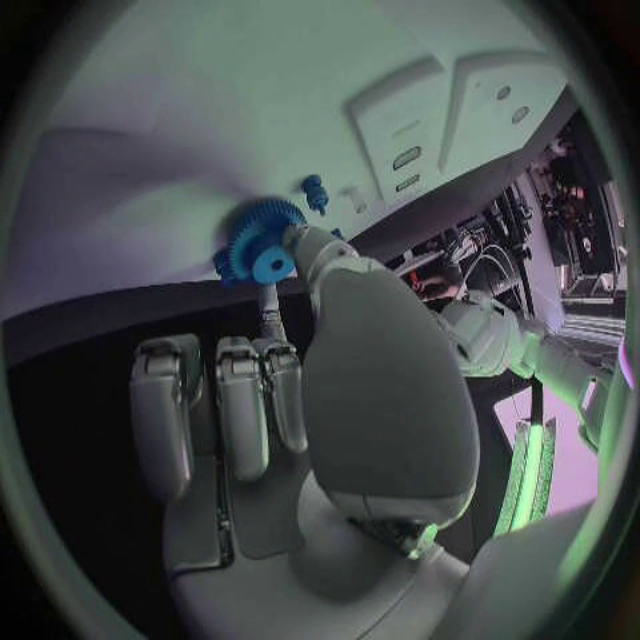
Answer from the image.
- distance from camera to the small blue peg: 106 millimeters
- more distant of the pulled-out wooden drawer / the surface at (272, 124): no pulled-out wooden drawer visible
